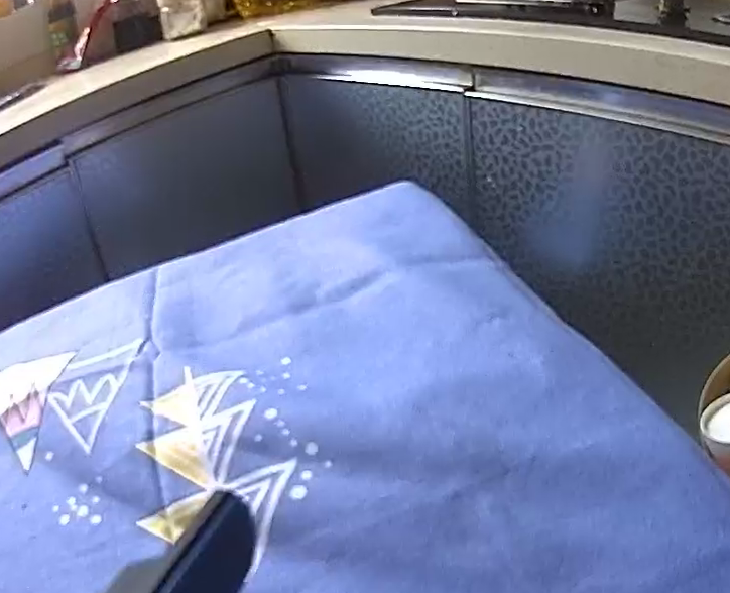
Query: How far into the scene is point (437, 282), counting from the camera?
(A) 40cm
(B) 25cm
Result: (A) 40cm
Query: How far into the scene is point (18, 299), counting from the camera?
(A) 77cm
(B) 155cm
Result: (A) 77cm
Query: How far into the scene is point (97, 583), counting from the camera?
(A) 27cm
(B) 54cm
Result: (A) 27cm
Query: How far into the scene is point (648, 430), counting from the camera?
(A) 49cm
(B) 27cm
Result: (B) 27cm
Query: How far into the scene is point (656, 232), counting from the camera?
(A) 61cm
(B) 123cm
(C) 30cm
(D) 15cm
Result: (A) 61cm
